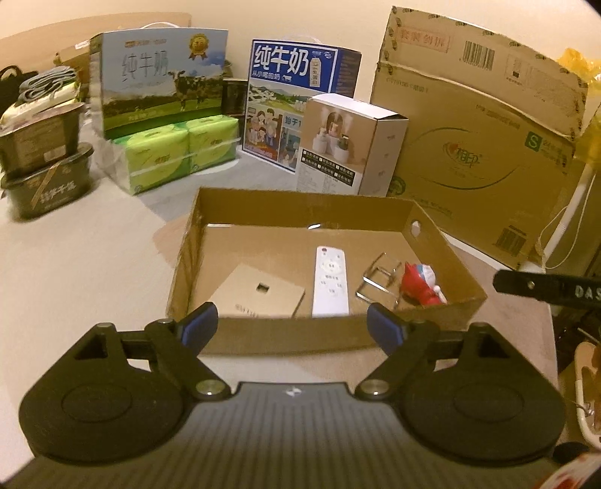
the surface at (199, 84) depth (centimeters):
49
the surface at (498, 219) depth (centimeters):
41
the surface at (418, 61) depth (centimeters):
39
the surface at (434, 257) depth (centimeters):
37
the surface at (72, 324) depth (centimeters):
23
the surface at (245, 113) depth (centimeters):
61
